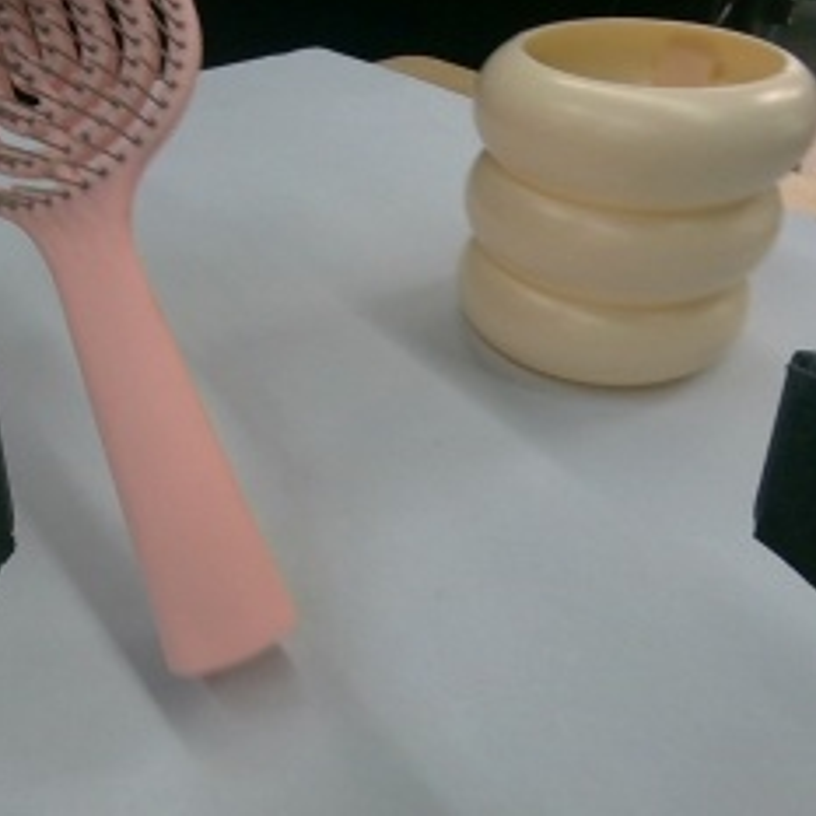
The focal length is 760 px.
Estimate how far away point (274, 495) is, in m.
0.23
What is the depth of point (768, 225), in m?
0.23
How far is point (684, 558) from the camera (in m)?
0.21
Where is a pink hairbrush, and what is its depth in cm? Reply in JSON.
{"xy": [33, 71], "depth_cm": 16.8}
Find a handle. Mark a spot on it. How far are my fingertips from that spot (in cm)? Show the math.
Where the fingertips would meet: at (388, 439), depth ≈ 11.2 cm
Handle: at (218, 593), depth ≈ 16.6 cm
Ahead = object depth - fingertip depth = 16.6 - 11.2 = 5.4 cm
Right of the fingertips ≈ -3.3 cm
Down from the fingertips ≈ 3.7 cm
Total distance = √(ahead² + right² + down²) = √(5.4² + (-3.3)² + 3.7²) = 7.3 cm
